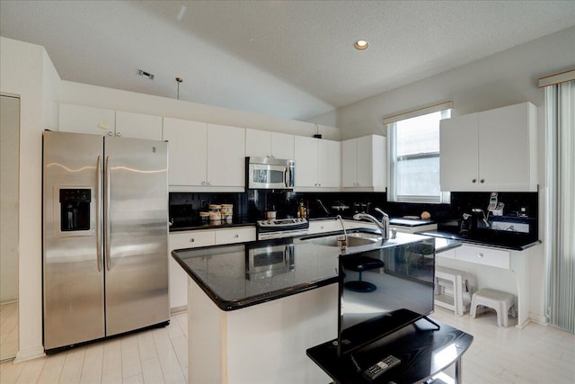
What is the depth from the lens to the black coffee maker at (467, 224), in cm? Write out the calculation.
Opposite edges: (466, 212), (466, 235)
Real size across the view ≈ 26.0 cm
Size in the image = 235 - 212 = 23 px
Focal length ≈ 270 px
Distance from the camera = focal length · real size / size in the image = 270 · 26.0 / 23 = 305.2 cm
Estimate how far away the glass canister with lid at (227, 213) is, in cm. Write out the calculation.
Opposite edges: (228, 203), (227, 223)
Real size across the view ≈ 26.4 cm
Size in the image = √((228 - 227)² + (223 - 203)²) = 20 px
Distance from the camera = focal length · real size / size in the image = 270 · 26.4 / 20 = 356.4 cm
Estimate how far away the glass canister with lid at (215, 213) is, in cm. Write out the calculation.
Opposite edges: (215, 204), (215, 221)
Real size across the view ≈ 22.2 cm
Size in the image = 221 - 204 = 17 px
Distance from the camera = focal length · real size / size in the image = 270 · 22.2 / 17 = 352.6 cm
